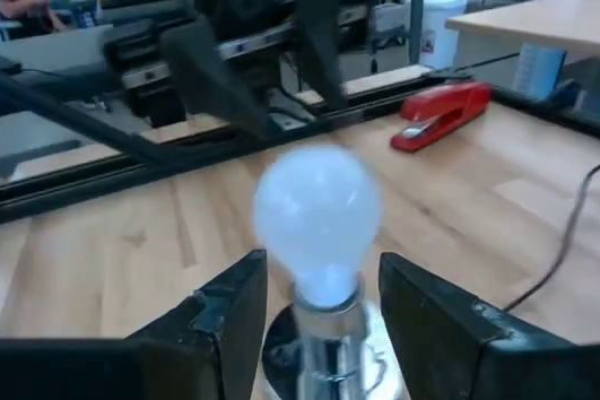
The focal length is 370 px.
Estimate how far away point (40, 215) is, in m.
0.455
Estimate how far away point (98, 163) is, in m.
0.507
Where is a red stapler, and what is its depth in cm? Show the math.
Pixel: (436, 111)
Opposite edges: (427, 90), (448, 133)
Span in the image = sqrt((448 - 427)^2 + (133 - 90)^2) = 48 px
Actual span: about 6.5 cm
Depth = focal length * actual span / span in the image = 370 * 6.5 / 48 = 50.1 cm
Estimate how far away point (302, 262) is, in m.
0.120
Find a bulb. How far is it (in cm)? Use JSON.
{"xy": [319, 205], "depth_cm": 11.5}
